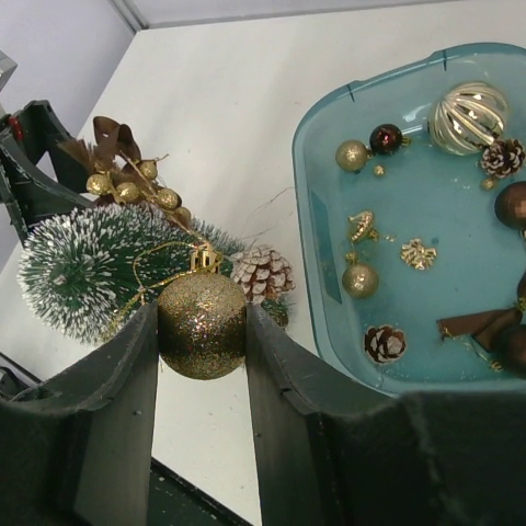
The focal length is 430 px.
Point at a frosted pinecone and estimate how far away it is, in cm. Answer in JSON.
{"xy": [502, 161], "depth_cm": 43.0}
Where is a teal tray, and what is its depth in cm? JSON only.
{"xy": [429, 197], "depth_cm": 48.3}
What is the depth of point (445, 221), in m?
0.464
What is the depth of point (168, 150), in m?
0.722
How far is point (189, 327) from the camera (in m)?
0.138
